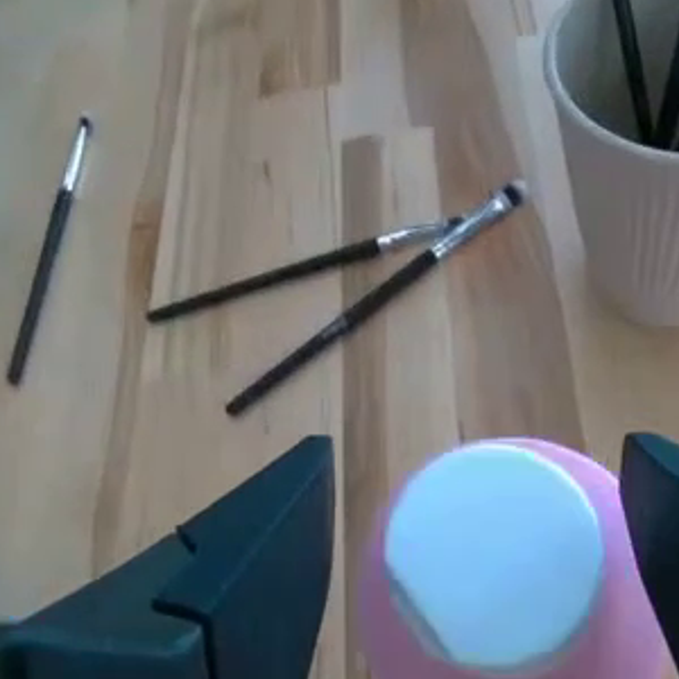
Swinging the camera to the left, is the white cap at <494, 542> lost from view earlier or later than the middle of the current shot?
earlier
Would shoving the pink bottle at <510, 628> leftward bring it closer to the middle of the picture?
yes
